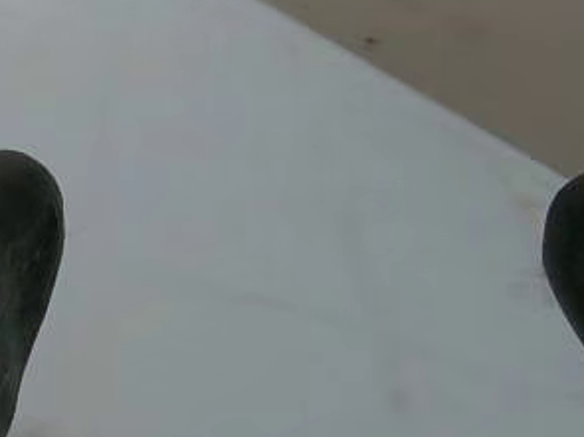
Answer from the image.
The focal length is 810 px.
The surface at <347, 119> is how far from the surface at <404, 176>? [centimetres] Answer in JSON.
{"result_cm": 6.4}

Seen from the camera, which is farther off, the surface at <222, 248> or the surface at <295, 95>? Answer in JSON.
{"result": "surface at <295, 95>"}

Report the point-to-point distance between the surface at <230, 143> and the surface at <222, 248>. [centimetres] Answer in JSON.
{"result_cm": 9.7}

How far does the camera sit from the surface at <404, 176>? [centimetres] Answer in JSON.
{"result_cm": 43.3}

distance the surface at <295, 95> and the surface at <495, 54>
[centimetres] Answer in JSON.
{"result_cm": 40.0}

